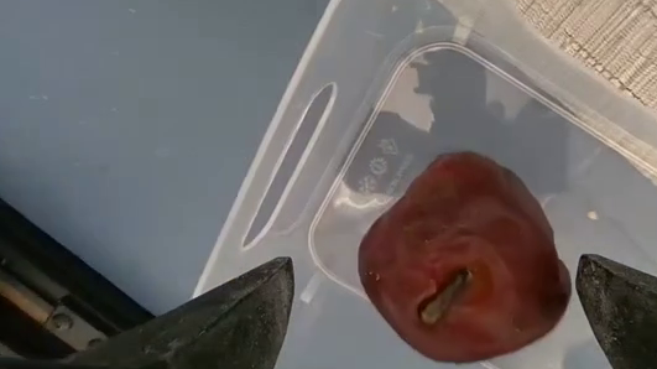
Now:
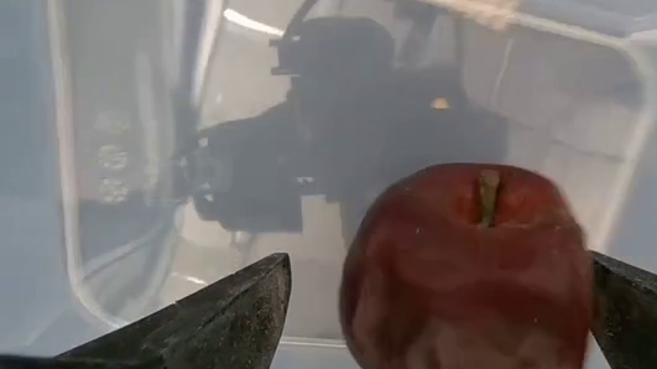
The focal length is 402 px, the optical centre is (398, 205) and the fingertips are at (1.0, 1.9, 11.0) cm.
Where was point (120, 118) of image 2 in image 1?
[393, 146]
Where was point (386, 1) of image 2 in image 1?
[589, 139]
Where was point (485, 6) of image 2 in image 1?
[651, 167]
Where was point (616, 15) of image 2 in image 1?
out of view
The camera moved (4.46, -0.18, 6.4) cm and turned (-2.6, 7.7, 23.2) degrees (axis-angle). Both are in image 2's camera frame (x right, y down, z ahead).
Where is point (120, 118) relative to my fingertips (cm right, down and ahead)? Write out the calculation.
Same point in image 1: (393, 146)
Lens distortion: small
With the camera's turn undone = (393, 146) rotated by (2.6, -7.7, -23.2) degrees = (313, 145)
Disparity in x = 313 − 120 = 193 px
Pixels from centre = 313 − 398 = -85 px
Depth = (focal length × move right − pixels from centre × move ahead) ÷ disparity = (402 × 4.46 − (-85) × 6.4) ÷ 193 = (1792.92 − (-544)) ÷ 193 = 2336.92 ÷ 193 = 12.1 cm
Right of the camera ≈ -8.5 cm
Down from the camera ≈ -2.7 cm
From the fingertips = (right, down, depth) − fingertips = (-8.5, -2.7, 12.1) − (1.0, 1.9, 11.0) = (-9.5, -4.6, 1.1) cm
Would closing now pinch that exact spot? no
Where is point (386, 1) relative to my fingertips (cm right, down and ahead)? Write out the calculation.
Same point in image 1: (589, 139)
Lens distortion: small
With the camera's turn undone = (589, 139) rotated by (2.6, -7.7, -23.2) degrees = (487, 67)
Disparity in x = 487 − 386 = 101 px
Pixels from centre = 487 − 398 = 89 px
Depth = (focal length × move right − pixels from centre × move ahead) ÷ disparity = (402 × 4.46 − 89 × 6.4) ÷ 101 = (1792.92 − 569.6) ÷ 101 = 1223.32 ÷ 101 = 12.1 cm
Right of the camera = (x − centre x) × depth ÷ focal length = (386 − 398) × 12.1 ÷ 402 = -0.4 cm
Down from the camera = (y − centre y) × depth ÷ focal length = (1 − 205) × 12.1 ÷ 402 = -6.1 cm
From the fingertips = (right, down, depth) − fingertips = (-0.4, -6.1, 12.1) − (1.0, 1.9, 11.0) = (-1.4, -8.0, 1.1) cm
Would closing now pinch that exact spot? no
